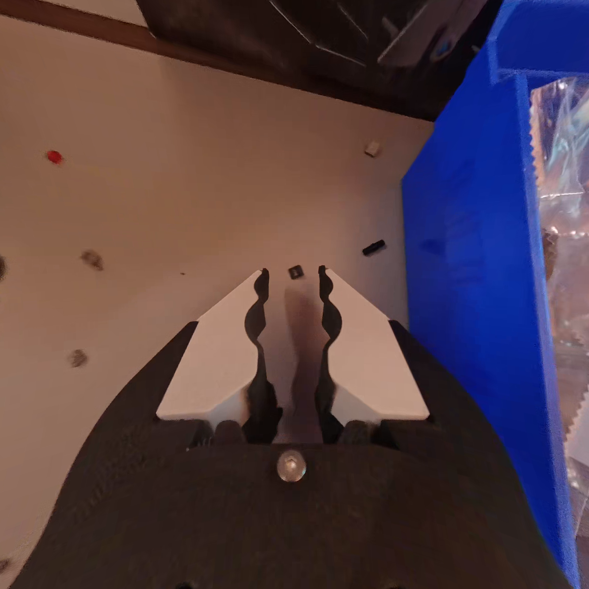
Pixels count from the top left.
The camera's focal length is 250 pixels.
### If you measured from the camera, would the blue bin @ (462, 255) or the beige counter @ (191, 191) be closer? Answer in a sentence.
Of the two, the blue bin @ (462, 255) and the beige counter @ (191, 191), the one nearest the camera is the blue bin.

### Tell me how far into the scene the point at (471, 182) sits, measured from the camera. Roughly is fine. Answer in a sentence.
The camera sees the point at (471, 182) at a depth of 0.11 m.

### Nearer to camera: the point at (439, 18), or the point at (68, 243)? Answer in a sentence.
The nearer to the camera, of the point at (439, 18) and the point at (68, 243), is the point at (439, 18).

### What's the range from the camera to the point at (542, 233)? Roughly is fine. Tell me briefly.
The camera depth at the point at (542, 233) is 0.08 m.

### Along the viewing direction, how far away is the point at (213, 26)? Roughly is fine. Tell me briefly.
The point at (213, 26) is at a depth of 0.17 m.

